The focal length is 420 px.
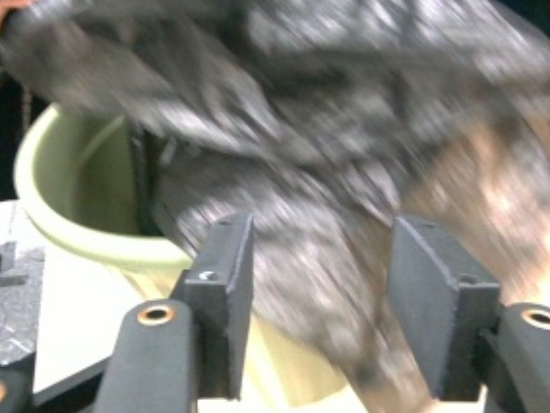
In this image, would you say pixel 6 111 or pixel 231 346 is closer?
pixel 231 346

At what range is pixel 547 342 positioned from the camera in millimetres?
59

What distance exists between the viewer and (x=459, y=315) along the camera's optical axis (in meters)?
0.068

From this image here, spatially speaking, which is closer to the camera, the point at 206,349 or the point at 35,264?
the point at 206,349

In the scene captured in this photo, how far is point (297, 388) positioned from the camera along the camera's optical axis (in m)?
0.274

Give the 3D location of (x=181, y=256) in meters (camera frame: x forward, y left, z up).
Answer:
(0.153, 0.034, -0.018)

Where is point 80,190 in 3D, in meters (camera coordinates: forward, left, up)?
(0.247, 0.114, 0.009)

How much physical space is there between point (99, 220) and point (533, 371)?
0.250m

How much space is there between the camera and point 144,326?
64 millimetres

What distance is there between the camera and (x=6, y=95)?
3.738 ft

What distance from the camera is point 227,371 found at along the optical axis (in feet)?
0.241

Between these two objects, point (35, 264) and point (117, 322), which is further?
point (35, 264)

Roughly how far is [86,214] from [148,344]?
208mm

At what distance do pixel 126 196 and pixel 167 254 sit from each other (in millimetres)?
154

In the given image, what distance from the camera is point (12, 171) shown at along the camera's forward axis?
4.236 ft

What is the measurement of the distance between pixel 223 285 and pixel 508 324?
45 millimetres

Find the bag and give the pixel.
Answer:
(306, 127)

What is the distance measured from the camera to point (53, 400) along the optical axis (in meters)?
0.061
